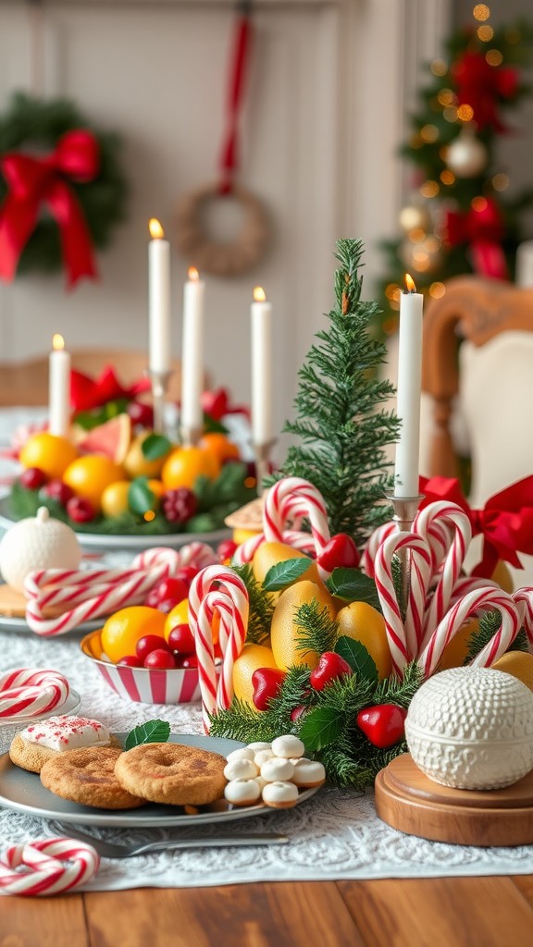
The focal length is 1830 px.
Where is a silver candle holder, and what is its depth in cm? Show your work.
Location: (405, 525)
Edges: (404, 617), (405, 497)
Span in the image = √((405 - 404)² + (617 - 497)²) = 120 px
True span ≈ 9.8 cm
Distance from the camera = focal length · true span / span in the image = 1830 · 9.8 / 120 = 149.4 cm
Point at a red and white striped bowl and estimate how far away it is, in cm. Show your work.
Location: (142, 678)
Edges: (81, 651), (199, 699)
Span in the image = √((199 - 81)² + (699 - 651)²) = 127 px
True span ≈ 10.9 cm
Distance from the camera = focal length · true span / span in the image = 1830 · 10.9 / 127 = 157.1 cm
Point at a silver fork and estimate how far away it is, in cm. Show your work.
Location: (168, 842)
Edges: (68, 837), (289, 839)
Span in the image = √((289 - 68)² + (839 - 837)²) = 221 px
True span ≈ 15.8 cm
Distance from the camera = focal length · true span / span in the image = 1830 · 15.8 / 221 = 130.8 cm
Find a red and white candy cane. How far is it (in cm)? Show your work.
Location: (230, 632)
Edges: (207, 732), (219, 565)
Span in the image = √((219 - 207)² + (732 - 565)²) = 167 px
True span ≈ 13.4 cm
Distance from the camera = focal length · true span / span in the image = 1830 · 13.4 / 167 = 146.8 cm
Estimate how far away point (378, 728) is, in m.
1.38
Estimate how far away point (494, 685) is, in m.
1.31
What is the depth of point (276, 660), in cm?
145.7
